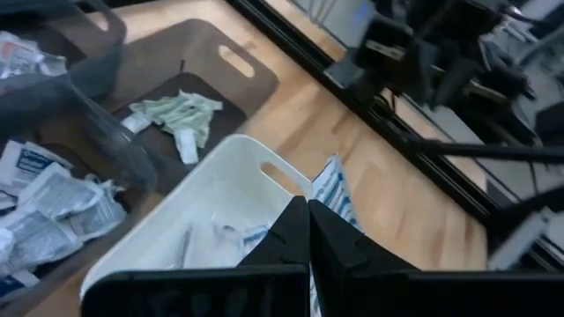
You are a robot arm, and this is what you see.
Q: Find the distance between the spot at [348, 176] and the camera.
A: 18.0 inches
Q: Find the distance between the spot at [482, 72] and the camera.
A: 12.7 inches
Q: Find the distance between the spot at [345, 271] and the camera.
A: 2.4 inches
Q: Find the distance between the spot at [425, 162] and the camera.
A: 21.7 inches
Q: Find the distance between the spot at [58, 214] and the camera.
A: 9.0 inches
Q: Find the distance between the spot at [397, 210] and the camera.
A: 18.5 inches
